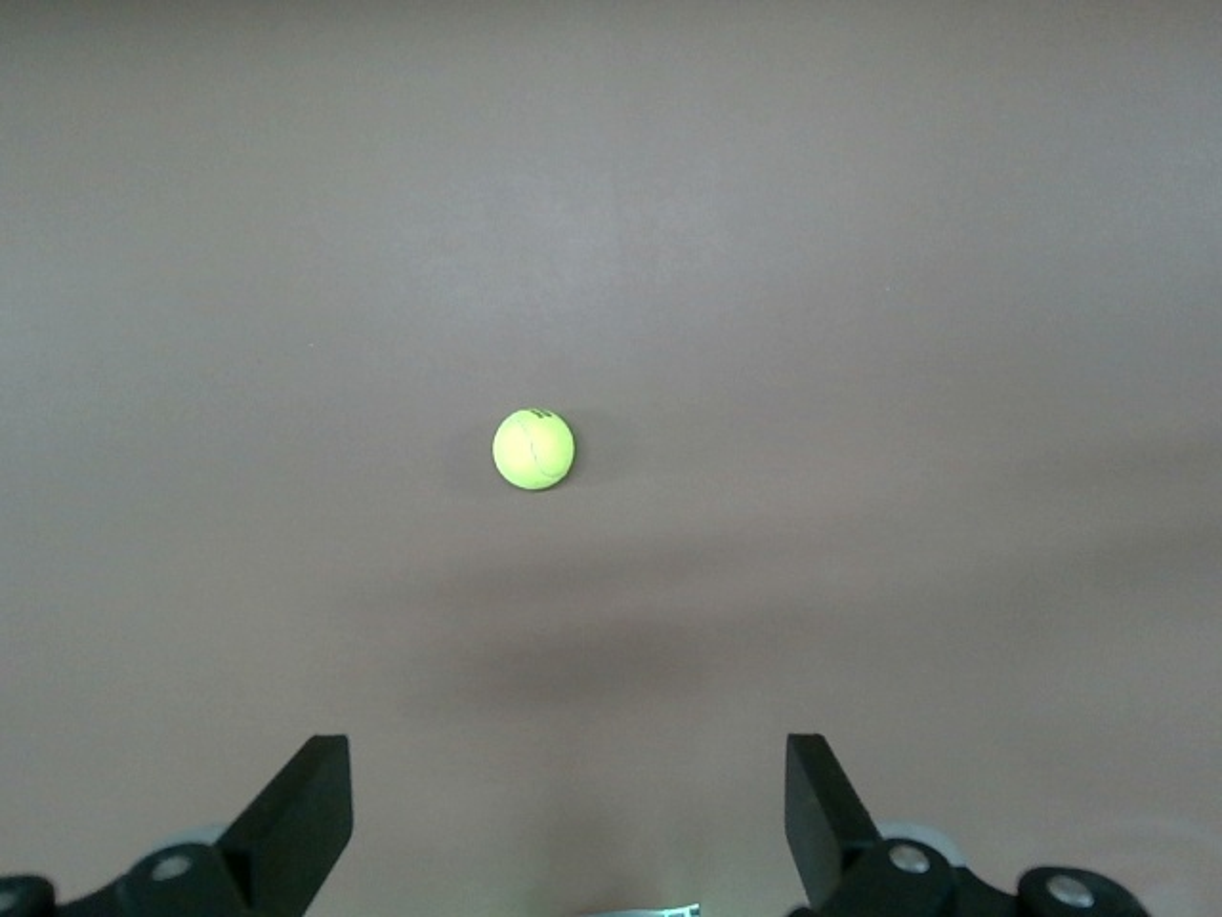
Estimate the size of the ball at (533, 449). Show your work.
Real size ≈ 6.8 cm
Edges: (491, 449), (575, 449)
Size in the image = 575 − 491 = 84 px
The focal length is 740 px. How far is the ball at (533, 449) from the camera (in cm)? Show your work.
Depth = focal length × real size ÷ size in the image = 740 × 6.8 ÷ 84 = 59.9 cm
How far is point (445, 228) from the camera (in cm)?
61.3
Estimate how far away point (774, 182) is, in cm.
61.3
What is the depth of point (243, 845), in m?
0.118
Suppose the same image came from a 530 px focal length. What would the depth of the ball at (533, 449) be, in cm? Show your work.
Depth = focal length × real size ÷ size in the image = 530 × 6.8 ÷ 84 = 42.9 cm
